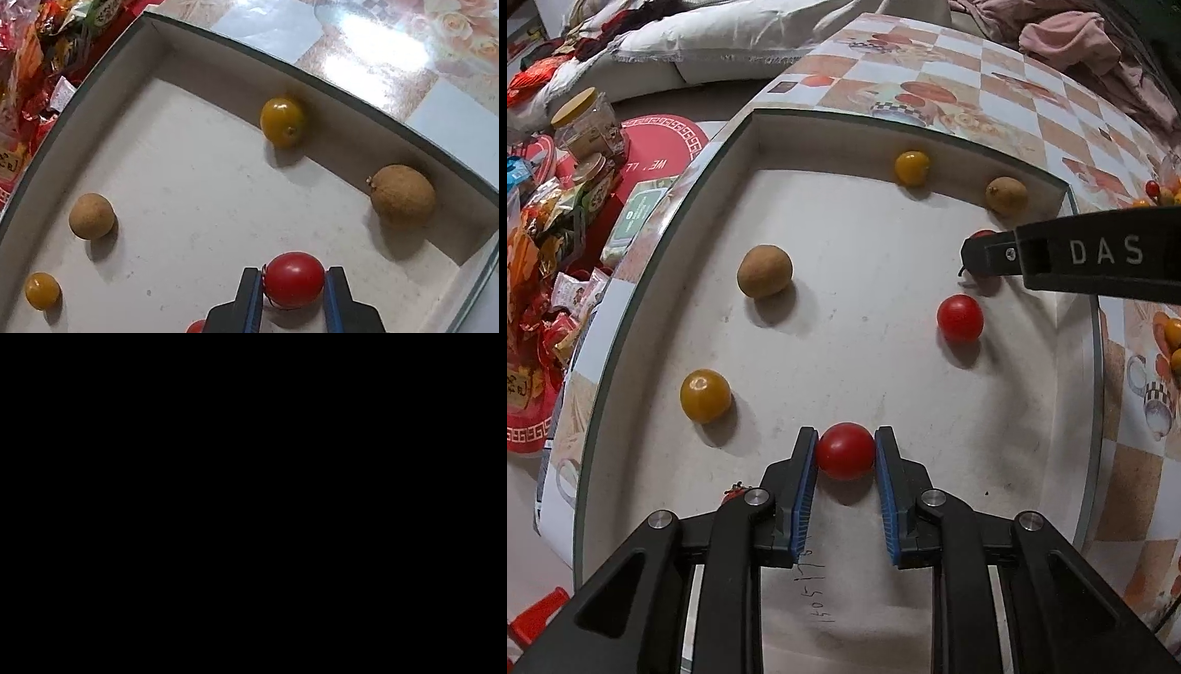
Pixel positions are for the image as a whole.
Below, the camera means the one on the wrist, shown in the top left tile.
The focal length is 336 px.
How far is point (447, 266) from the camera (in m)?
0.13
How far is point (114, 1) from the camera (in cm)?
38.2
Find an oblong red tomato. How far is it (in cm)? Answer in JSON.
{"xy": [294, 287], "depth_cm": 11.9}
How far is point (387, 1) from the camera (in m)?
0.17
